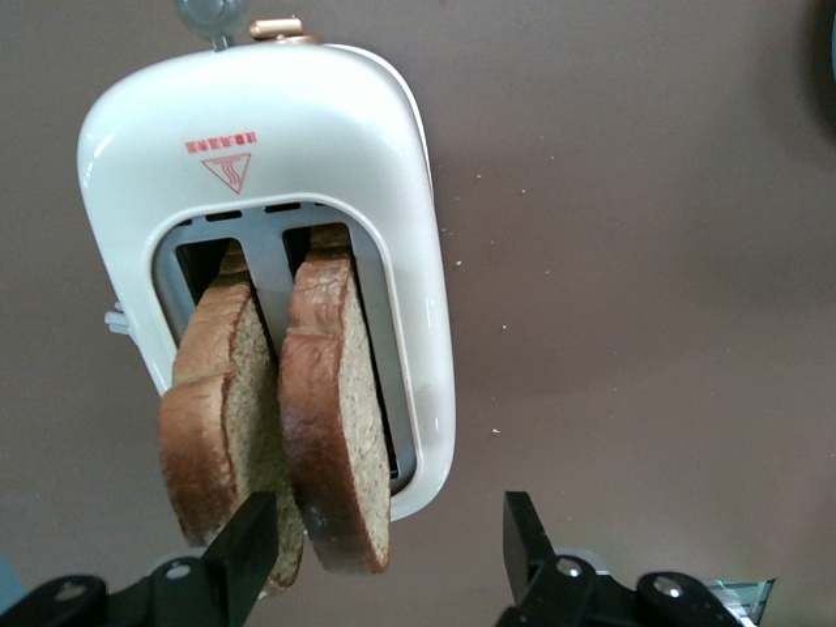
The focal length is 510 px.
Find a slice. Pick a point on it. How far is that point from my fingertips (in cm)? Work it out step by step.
Where the fingertips would meet: at (390, 510), depth ≈ 16.4 cm
Slice: at (336, 406), depth ≈ 14.9 cm
Ahead = object depth − fingertip depth = 14.9 − 16.4 = -1.5 cm
Right of the fingertips ≈ -1.5 cm
Down from the fingertips ≈ -3.6 cm
Distance = √(ahead² + right² + down²) = √((-1.5)² + (-1.5)² + (-3.6)²) = 4.2 cm
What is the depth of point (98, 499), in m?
0.46
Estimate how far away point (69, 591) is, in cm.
10.0
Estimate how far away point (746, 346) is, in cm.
41.1
